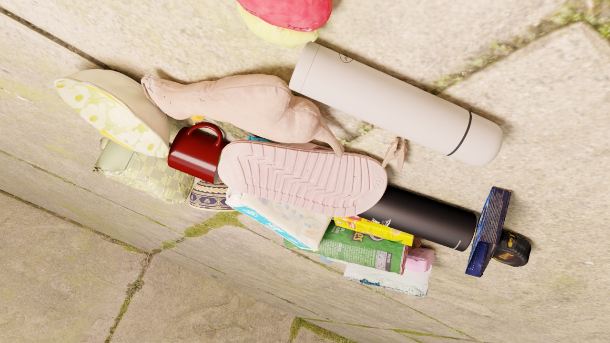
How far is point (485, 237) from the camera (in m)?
0.608
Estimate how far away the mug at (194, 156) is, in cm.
73.0
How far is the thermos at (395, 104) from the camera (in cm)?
45.3
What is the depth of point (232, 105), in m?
0.553
